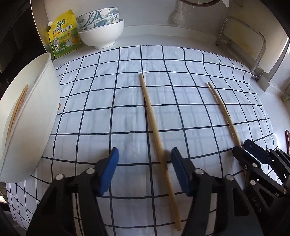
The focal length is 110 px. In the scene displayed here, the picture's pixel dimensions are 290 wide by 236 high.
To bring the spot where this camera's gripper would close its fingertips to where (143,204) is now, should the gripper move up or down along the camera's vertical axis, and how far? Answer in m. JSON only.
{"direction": "down", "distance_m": 0.054}

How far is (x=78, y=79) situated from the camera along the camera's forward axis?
0.184 meters

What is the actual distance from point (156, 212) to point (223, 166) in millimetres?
100

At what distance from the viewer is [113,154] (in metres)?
0.101

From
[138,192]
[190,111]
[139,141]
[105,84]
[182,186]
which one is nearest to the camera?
[182,186]

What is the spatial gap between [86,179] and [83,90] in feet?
0.520

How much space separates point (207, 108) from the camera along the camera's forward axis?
6.01 inches

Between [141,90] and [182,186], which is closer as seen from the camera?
[182,186]

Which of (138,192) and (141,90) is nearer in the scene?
(138,192)

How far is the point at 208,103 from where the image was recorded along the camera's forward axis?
157 millimetres

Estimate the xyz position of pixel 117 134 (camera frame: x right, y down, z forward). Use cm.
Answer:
(-3.4, 1.5, 13.2)

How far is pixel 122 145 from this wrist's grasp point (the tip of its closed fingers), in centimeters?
2.7

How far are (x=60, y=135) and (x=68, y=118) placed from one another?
1.18 inches

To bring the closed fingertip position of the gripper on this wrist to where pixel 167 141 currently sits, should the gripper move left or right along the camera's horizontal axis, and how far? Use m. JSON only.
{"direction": "right", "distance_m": 0.027}

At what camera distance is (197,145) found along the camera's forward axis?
0.413 feet

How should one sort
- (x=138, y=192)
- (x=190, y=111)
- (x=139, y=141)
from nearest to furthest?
(x=138, y=192), (x=139, y=141), (x=190, y=111)

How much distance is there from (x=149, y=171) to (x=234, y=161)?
4.87 inches

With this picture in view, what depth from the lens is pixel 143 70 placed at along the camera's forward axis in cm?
19.1

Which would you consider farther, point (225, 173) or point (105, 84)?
point (105, 84)

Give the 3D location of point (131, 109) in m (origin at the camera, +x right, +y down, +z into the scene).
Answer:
(-0.019, -0.017, 0.149)

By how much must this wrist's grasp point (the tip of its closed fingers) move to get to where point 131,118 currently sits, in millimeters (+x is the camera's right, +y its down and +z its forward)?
(-17, -39, 12)

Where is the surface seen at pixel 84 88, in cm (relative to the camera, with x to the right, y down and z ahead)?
(-10.8, -5.9, 17.1)

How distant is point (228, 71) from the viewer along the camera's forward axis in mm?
199

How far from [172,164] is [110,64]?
0.682ft

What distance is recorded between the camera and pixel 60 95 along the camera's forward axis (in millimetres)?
168

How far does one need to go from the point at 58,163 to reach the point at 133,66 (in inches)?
8.22

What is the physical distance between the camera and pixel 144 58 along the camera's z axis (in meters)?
0.203
